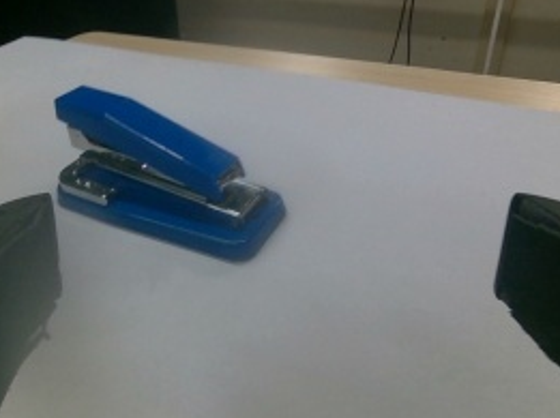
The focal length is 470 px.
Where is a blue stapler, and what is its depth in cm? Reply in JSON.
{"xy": [153, 181], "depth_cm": 24.6}
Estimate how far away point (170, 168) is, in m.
0.232
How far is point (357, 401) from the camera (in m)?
0.160
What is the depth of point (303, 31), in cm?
149.6
